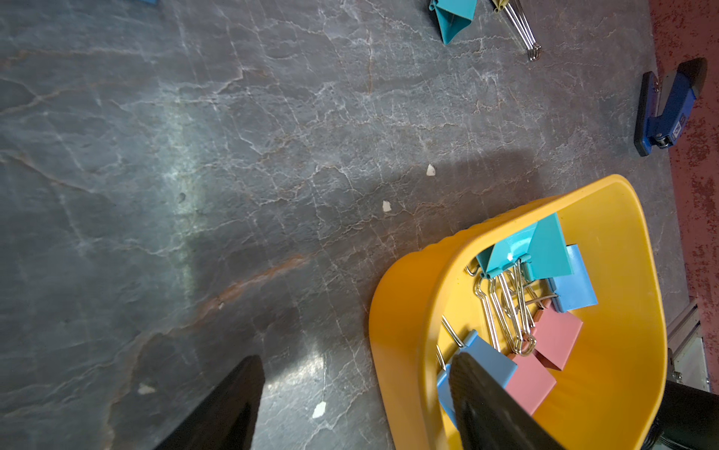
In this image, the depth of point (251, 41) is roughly 13.3 centimetres.
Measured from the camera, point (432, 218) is 18.3 centimetres away.
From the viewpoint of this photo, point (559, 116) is 28.3 centimetres away.
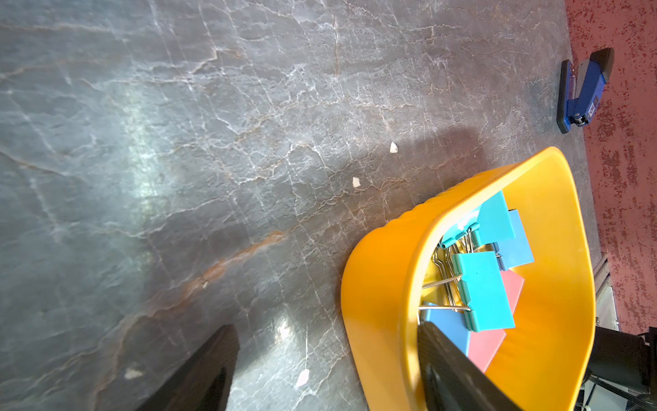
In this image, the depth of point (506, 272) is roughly 23.6 centimetres.
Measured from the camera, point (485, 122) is 27.3 centimetres away.
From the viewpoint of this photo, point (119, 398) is 9.1 centimetres away.
